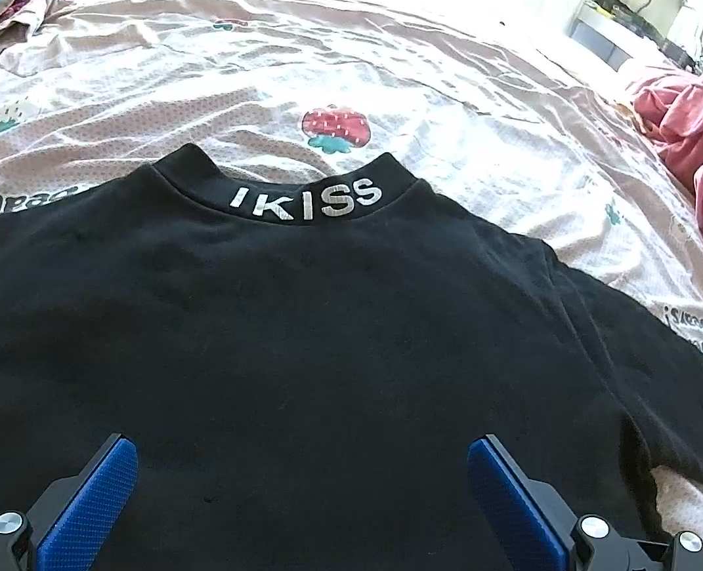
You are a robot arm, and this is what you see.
The spot at pixel (x=505, y=31) and the spot at pixel (x=481, y=212): distance in centimeters? ~96.6 centimetres
Where in the image can you see a black sweatshirt? (x=247, y=339)
Need the closer of the spot at pixel (x=611, y=507) and the spot at pixel (x=627, y=420) to the camera. the spot at pixel (x=611, y=507)
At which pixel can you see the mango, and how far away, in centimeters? not found
